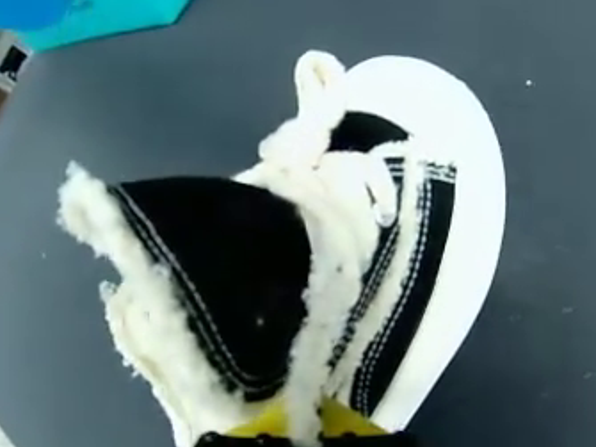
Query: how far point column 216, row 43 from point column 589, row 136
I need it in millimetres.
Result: 305 millimetres
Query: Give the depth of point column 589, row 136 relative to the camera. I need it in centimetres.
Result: 18.2 centimetres
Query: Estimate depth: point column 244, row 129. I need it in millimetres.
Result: 262 millimetres
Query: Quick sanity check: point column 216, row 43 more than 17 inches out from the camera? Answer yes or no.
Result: no
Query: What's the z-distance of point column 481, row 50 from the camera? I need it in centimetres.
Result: 22.3 centimetres
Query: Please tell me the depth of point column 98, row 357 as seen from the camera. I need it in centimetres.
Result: 24.9 centimetres
